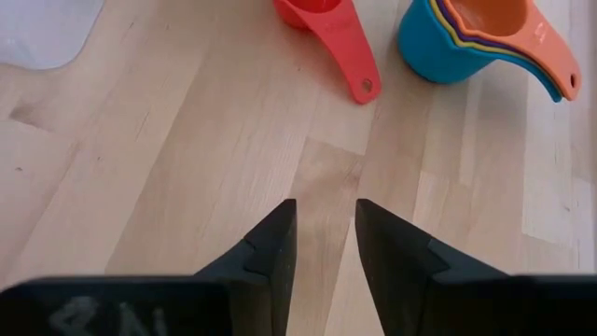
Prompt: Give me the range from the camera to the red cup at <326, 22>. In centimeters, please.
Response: Depth: 23 cm.

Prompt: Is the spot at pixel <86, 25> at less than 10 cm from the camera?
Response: Nope.

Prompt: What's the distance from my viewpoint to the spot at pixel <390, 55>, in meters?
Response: Roughly 0.26 m from the viewpoint.

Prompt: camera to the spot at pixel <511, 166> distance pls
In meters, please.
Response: Maybe 0.25 m.

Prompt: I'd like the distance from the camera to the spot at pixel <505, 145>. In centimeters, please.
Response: It's roughly 26 cm from the lens.

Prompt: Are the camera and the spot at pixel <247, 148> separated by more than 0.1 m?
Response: Yep.

